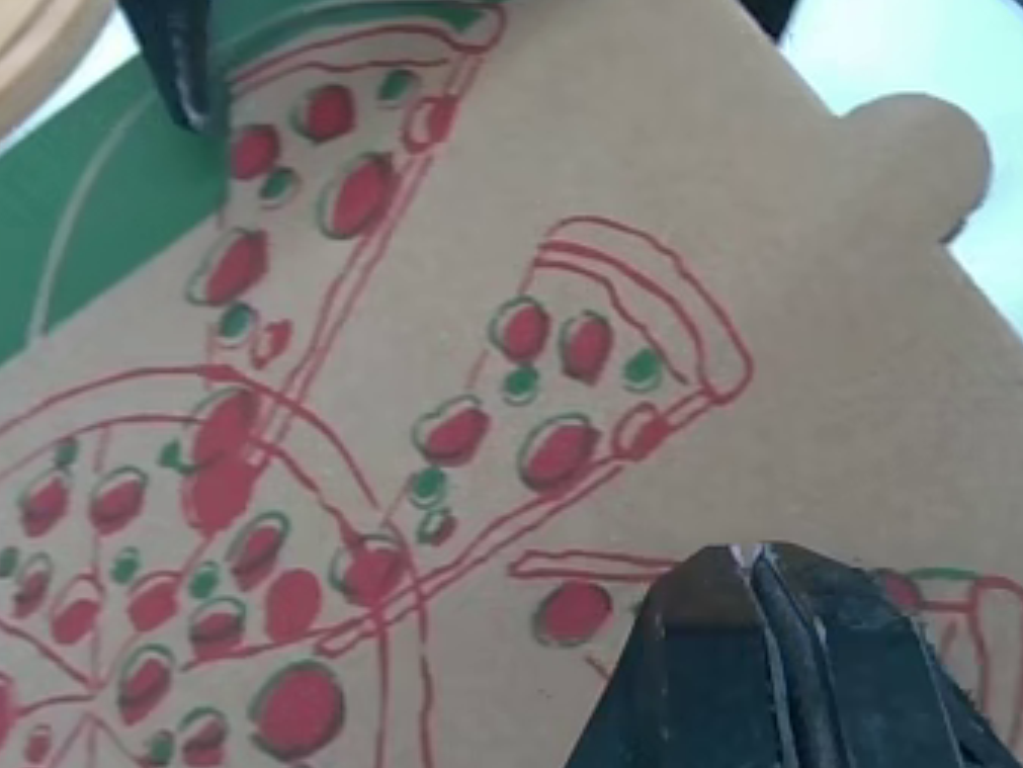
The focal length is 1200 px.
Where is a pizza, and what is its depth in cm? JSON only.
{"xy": [614, 350], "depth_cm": 12.6}
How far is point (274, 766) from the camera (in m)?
0.121
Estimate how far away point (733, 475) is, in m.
0.114
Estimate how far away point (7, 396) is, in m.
0.166
